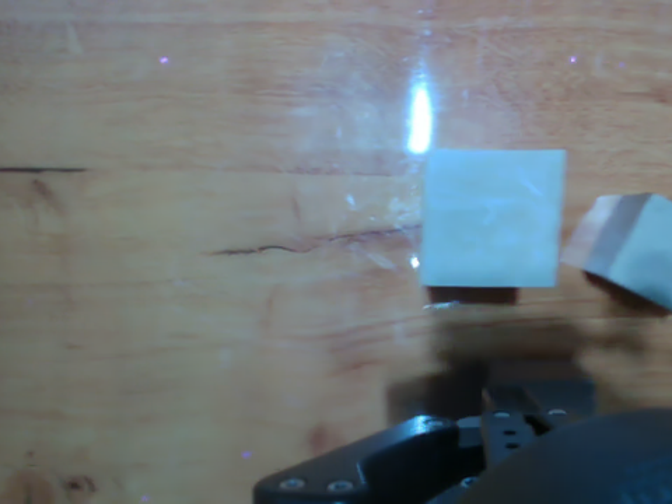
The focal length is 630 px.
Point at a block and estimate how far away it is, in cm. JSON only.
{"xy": [493, 189], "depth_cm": 26.7}
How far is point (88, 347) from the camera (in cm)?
46.2
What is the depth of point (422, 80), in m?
0.439
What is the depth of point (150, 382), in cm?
46.3
